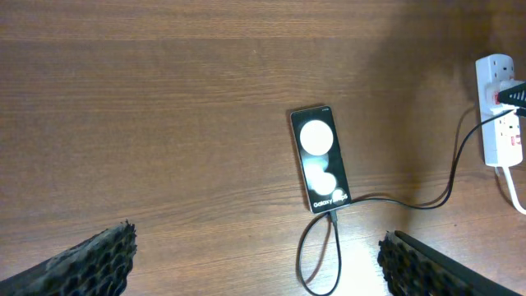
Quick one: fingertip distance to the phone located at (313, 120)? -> 352 millimetres
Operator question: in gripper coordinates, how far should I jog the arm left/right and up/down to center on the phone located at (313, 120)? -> right: 80 millimetres, down: 76 millimetres
